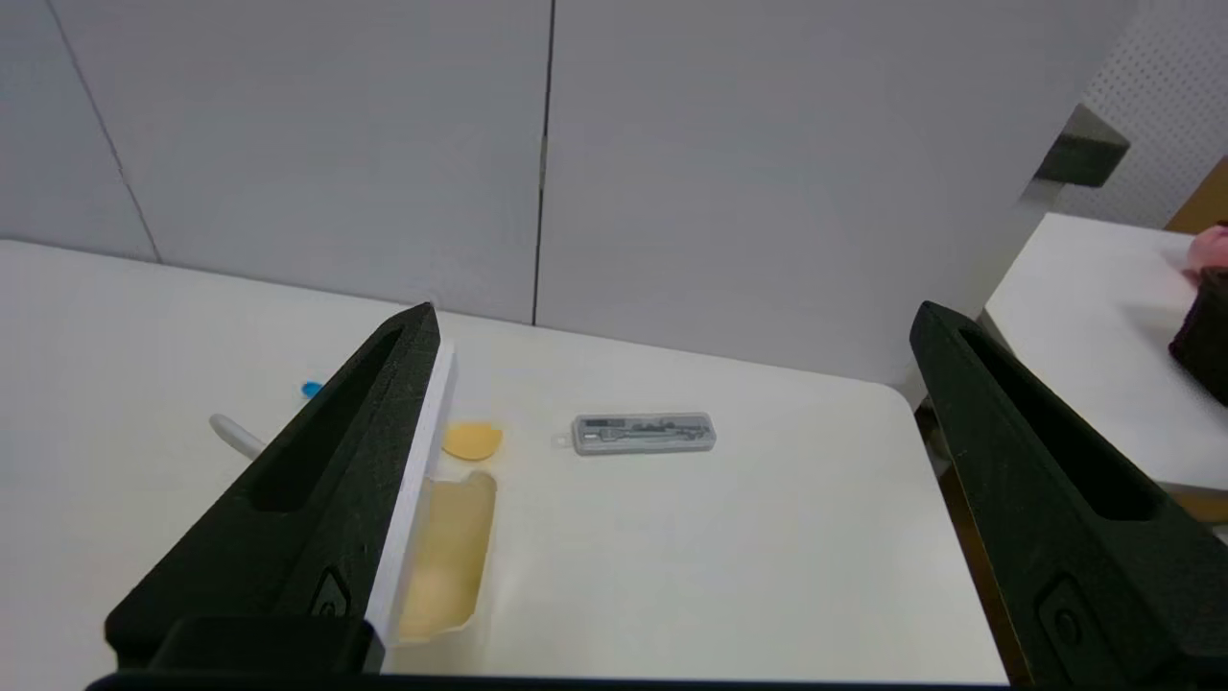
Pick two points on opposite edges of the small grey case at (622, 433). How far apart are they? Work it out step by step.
True size ≈ 13.3 cm
Edges: (571, 435), (715, 432)
Size in pixels = √((715 − 571)² + (435 − 432)²) = 144 px
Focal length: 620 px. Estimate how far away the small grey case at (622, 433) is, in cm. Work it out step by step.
Distance from the camera = focal length × true size / size in pixels = 620 × 13.3 / 144 = 57.3 cm
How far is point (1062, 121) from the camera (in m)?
0.47
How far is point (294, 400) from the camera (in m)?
0.55
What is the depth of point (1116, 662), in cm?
6.5
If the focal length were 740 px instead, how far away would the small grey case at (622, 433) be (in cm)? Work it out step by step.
Distance from the camera = focal length × true size / size in pixels = 740 × 13.3 / 144 = 68.3 cm
